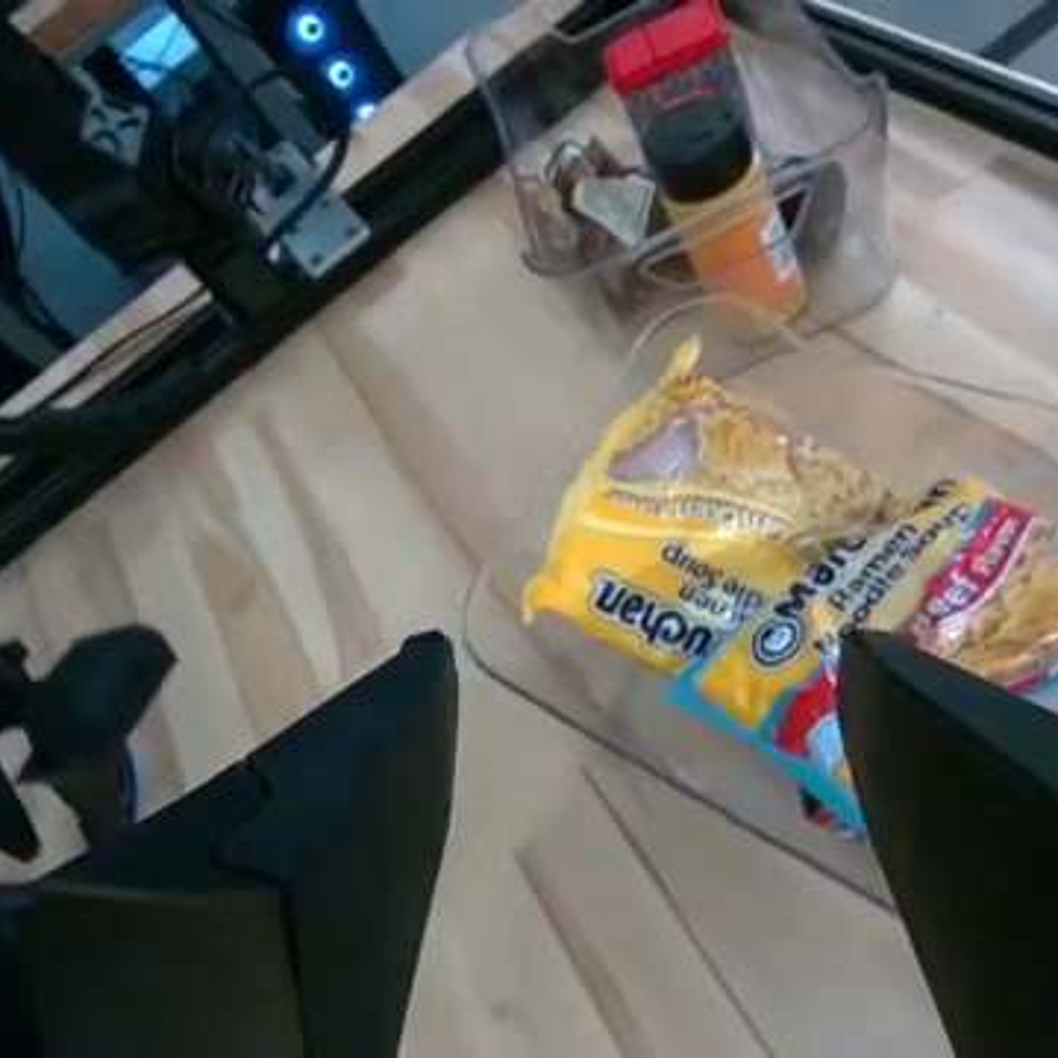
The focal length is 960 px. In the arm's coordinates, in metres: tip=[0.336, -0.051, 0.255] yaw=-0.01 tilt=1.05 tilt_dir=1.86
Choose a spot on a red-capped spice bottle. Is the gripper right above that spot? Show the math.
Red-capped spice bottle: pixel (692, 119)
Where the gripper would land: (986, 1013)
Offset right in the image: about -0.030 m
Offset up in the image: about 0.337 m
Image right, in the arm's axes = (cos(yaw), sin(yaw)) = (cos(-0.01), sin(-0.01)) = (1.000, -0.010)
Image up, in the arm's axes = (-sin(yaw), cos(yaw)) = (0.010, 1.000)
Move = offset right * image right + offset up * image up = -0.030 * (1.000, -0.010) + 0.337 * (0.010, 1.000) = (-0.027, 0.337) m
New position = tip + move = (0.336, -0.051) + (-0.027, 0.337) = (0.309, 0.286) m
Length of the move = sqrt((-0.027)^2 + 0.337^2) = 0.338 m
Lined up (within 0.02 m)? 0.338 >= 0.02, so no
